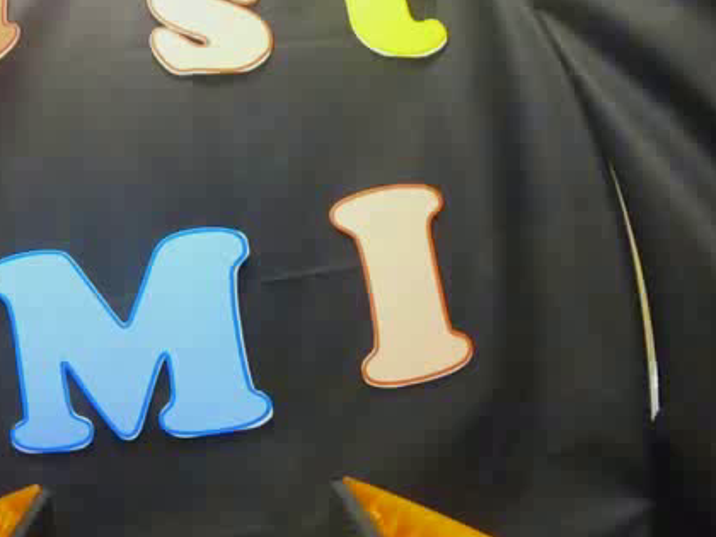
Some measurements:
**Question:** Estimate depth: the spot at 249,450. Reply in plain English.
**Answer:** The distance from the camera to the spot at 249,450 is 66 centimeters.

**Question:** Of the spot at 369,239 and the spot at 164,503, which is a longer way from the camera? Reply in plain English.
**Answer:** Comparing how far the spot at 369,239 and the spot at 164,503 are from the camera, the farther is the spot at 369,239.

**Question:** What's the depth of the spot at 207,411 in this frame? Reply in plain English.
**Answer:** The spot at 207,411 appears at a camera distance of 64 centimeters.

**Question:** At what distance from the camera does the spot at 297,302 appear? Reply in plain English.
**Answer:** Along the camera's viewing axis, the spot at 297,302 is 70 centimeters out.

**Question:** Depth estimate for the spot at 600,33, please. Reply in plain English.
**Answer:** The spot at 600,33 has a depth from the camera of 81 centimeters.

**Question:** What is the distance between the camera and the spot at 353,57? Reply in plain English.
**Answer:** The scene depth at the spot at 353,57 is 80 centimeters.

